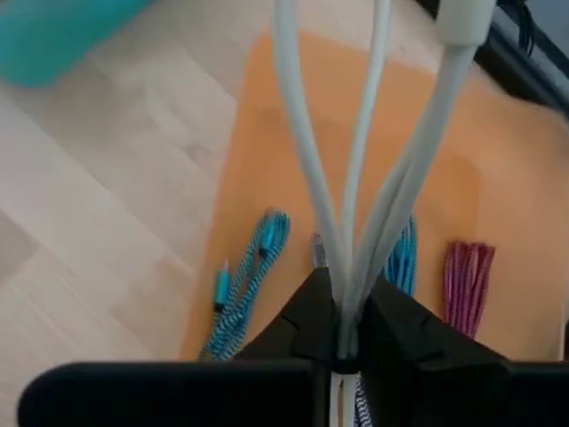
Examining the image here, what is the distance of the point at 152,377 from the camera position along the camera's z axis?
0.035m

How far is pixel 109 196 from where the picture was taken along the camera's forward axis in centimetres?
22.7

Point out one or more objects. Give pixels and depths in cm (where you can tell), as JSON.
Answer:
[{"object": "translucent orange plastic tray", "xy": [275, 154], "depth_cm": 24.7}, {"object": "magenta braided cable", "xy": [466, 285]}, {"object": "looped white USB cable", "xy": [362, 131]}]

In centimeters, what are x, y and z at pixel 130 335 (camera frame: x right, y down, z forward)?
(-8.5, 6.8, 21.6)

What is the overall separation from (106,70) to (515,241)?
0.960 feet

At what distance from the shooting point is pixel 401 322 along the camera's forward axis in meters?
0.070

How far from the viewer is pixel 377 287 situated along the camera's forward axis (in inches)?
3.43

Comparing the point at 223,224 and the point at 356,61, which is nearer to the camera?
the point at 223,224

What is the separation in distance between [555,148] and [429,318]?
0.914ft

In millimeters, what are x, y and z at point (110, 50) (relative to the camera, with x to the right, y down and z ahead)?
(-107, -100, 241)

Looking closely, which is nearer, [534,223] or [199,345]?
[199,345]

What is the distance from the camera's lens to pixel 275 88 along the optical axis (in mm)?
254

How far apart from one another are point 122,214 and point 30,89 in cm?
9.1

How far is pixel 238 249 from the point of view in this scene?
0.765ft

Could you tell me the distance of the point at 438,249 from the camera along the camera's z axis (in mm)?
252

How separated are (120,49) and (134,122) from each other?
4.9cm

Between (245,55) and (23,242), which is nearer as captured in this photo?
(23,242)

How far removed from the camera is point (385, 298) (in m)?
0.081
